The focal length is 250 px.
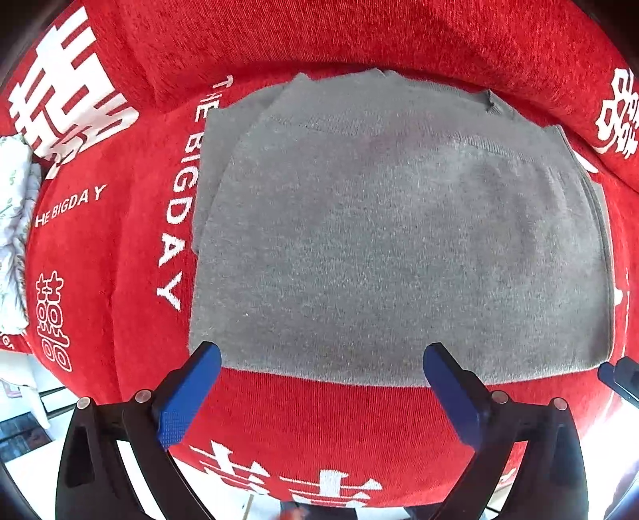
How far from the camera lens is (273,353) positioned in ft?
0.554

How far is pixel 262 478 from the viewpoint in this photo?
0.560ft

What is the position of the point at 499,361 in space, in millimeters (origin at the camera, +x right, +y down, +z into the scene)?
(139, 72, 147)

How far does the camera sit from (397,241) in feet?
0.547

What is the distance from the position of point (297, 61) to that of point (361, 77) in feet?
0.240

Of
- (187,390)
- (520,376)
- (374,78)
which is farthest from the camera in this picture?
(374,78)

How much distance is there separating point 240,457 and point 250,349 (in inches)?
4.73

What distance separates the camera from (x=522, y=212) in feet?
0.518

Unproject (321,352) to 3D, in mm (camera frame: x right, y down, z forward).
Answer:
(-1, 58, 167)

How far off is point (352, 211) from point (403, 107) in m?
0.123

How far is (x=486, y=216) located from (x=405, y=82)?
16.4 centimetres

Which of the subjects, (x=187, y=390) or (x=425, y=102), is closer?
(x=187, y=390)

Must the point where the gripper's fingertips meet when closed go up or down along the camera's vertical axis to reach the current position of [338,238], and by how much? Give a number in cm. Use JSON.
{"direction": "up", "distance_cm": 5.7}

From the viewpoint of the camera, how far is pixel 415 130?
0.581 feet

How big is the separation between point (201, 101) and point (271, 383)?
12.90 inches

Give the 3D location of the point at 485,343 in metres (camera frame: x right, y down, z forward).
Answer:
(0.125, 0.055, 0.152)

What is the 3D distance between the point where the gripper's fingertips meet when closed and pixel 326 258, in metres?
0.059

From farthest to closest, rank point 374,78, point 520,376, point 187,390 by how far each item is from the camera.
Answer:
point 374,78 → point 520,376 → point 187,390

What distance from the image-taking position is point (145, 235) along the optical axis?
212mm

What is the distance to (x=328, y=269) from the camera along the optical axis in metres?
0.170

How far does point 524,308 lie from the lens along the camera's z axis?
0.151 meters

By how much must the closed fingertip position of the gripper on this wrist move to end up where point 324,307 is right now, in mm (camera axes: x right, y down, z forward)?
(1, -9, 39)

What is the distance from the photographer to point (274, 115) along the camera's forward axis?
0.187 meters

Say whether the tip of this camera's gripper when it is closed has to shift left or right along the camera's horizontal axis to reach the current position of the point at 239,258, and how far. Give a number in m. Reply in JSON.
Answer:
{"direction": "left", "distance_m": 0.061}

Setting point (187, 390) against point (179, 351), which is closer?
point (187, 390)

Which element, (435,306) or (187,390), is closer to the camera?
(187,390)

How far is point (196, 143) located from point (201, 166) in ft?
0.187
